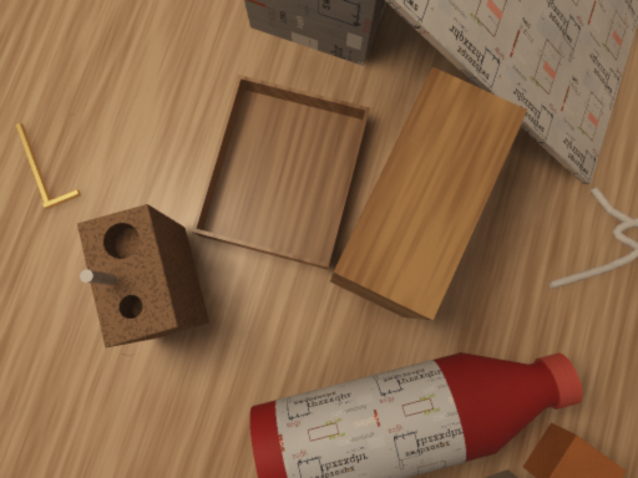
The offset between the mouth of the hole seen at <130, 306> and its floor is 0.7 inches.
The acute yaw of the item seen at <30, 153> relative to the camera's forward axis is 25 degrees.
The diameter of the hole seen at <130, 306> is 0.5 inches.
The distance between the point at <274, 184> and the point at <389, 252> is 4.7 inches.
